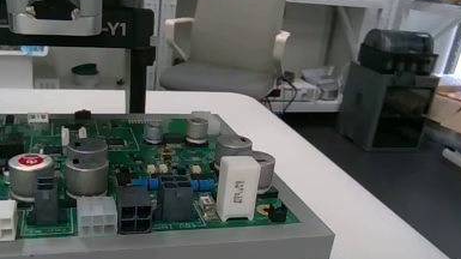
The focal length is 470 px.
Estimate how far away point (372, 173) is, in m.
2.40
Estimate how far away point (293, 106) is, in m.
2.88
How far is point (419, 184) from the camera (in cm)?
232.6
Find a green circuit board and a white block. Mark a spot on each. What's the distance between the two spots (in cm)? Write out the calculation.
Green circuit board: pixel (129, 158), depth ≈ 24.2 cm
White block: pixel (238, 182), depth ≈ 18.3 cm
Gap in the image plane ≈ 5.1 cm
Depth gap = 24.2 - 18.3 = 5.9 cm
Distance = sqrt(gap in the image plane^2 + depth gap^2) = sqrt(5.1^2 + 5.9^2) = 7.8 cm
